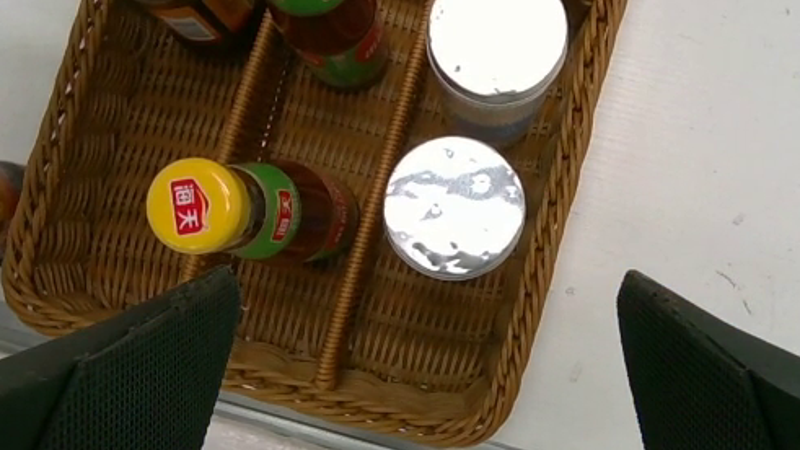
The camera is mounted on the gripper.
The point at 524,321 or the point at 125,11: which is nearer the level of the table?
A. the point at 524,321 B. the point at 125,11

B.

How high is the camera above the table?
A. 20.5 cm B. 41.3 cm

B.

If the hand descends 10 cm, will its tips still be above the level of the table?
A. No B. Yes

B.

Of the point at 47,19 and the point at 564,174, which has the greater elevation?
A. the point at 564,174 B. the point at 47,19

A.

